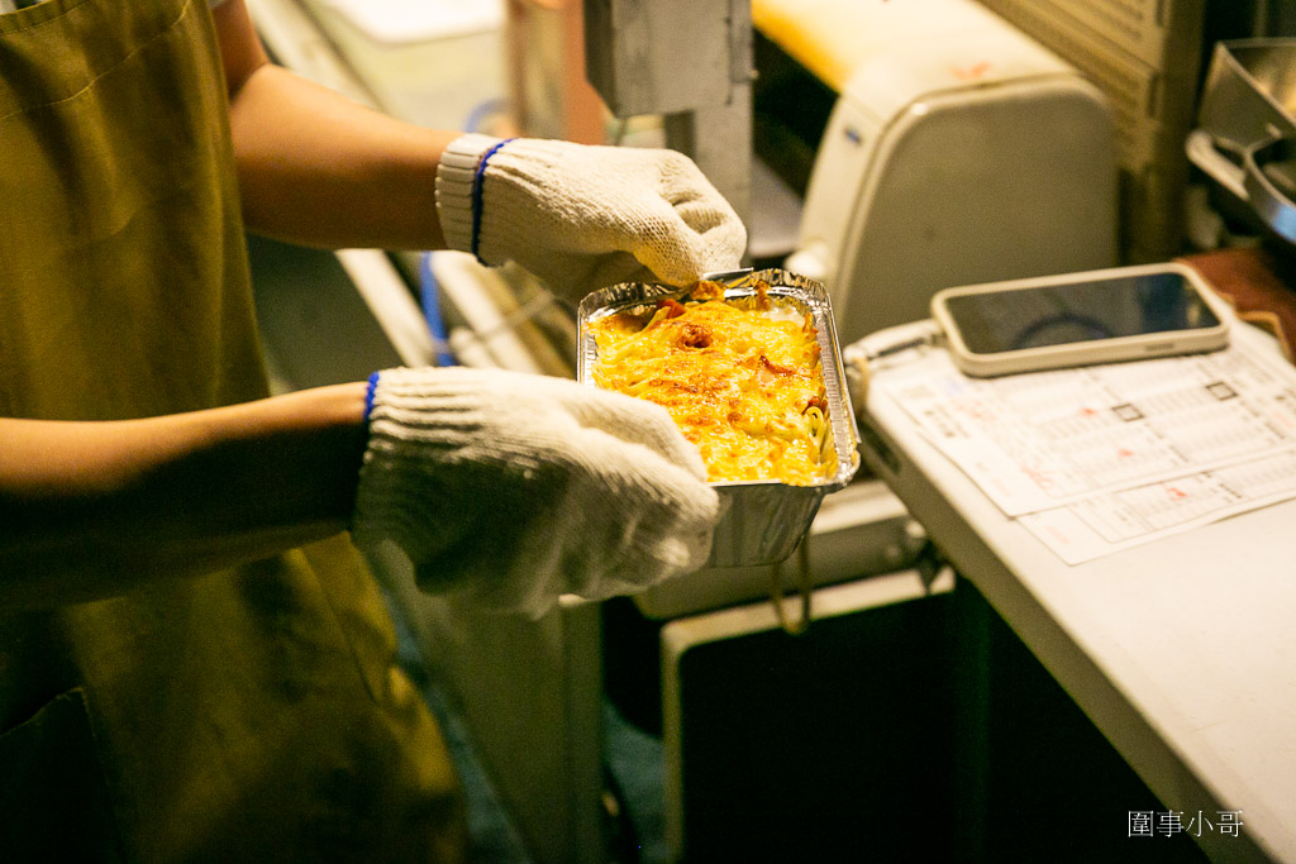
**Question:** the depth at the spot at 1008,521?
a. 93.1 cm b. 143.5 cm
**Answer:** a.

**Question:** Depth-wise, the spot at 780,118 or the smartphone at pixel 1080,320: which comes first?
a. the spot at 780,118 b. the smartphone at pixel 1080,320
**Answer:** b.

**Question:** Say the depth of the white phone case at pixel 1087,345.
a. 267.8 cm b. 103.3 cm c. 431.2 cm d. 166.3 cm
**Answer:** b.

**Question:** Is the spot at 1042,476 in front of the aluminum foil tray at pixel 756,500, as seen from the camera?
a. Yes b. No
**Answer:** b.

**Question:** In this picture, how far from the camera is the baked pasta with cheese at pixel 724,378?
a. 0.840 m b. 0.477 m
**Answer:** a.

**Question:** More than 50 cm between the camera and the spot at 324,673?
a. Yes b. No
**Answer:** a.

